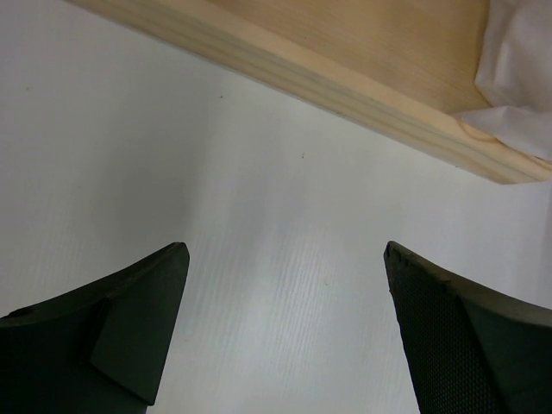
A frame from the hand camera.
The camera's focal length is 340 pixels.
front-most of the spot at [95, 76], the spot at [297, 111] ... spot at [95, 76]
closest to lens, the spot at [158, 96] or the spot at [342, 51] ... spot at [158, 96]
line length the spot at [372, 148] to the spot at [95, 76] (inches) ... 9.6
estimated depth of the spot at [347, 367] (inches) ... 12.3
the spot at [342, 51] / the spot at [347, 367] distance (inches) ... 11.6
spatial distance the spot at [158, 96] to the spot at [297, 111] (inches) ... 4.6
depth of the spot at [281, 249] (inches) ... 11.6
